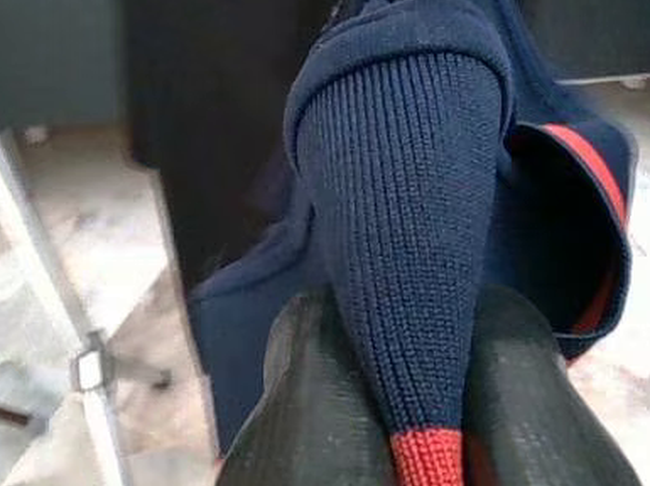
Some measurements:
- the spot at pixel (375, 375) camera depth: 0.07 meters
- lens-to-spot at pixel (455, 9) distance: 0.08 meters
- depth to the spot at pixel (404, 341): 0.07 meters
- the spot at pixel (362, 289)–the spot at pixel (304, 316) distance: 0.01 meters
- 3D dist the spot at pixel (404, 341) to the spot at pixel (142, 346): 1.08 meters
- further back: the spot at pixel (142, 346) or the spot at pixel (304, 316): The spot at pixel (142, 346)
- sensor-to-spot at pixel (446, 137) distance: 0.07 meters
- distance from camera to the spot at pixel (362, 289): 0.07 meters
